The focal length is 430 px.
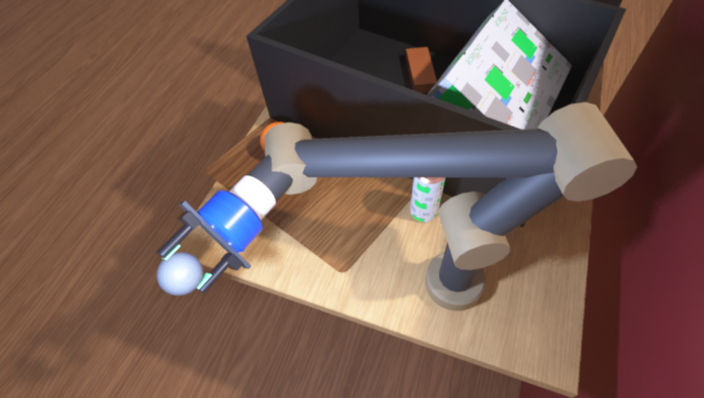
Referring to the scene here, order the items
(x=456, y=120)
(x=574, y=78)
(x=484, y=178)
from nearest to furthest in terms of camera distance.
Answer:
(x=456, y=120) < (x=484, y=178) < (x=574, y=78)

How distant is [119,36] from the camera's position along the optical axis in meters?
2.470

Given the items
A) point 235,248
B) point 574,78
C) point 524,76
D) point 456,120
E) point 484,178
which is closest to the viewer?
point 235,248

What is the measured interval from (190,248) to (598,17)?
90.4 centimetres

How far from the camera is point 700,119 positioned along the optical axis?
69.5cm

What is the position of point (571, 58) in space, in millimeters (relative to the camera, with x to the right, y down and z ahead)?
(471, -302, 927)

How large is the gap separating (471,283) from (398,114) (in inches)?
12.34

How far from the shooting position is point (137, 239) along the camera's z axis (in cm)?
170.5

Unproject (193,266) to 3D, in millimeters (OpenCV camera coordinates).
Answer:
(-203, 87, 554)

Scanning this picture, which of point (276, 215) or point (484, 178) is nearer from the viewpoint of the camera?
point (484, 178)

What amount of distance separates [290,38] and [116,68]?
1815mm

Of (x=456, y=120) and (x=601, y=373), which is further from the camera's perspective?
(x=601, y=373)

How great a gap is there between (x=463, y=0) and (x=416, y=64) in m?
0.170

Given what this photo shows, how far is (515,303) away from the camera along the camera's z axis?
733 mm

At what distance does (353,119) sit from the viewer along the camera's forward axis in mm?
844

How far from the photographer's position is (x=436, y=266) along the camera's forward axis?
74.1 cm

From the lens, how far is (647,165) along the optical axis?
0.848 meters

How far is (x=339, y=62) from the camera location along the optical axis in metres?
1.103

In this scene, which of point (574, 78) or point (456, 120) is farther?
point (574, 78)

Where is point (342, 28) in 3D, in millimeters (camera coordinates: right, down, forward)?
(-24, -434, 1100)

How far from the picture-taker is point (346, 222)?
83.9 centimetres

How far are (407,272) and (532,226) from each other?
0.842ft

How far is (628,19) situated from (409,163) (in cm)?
244.1
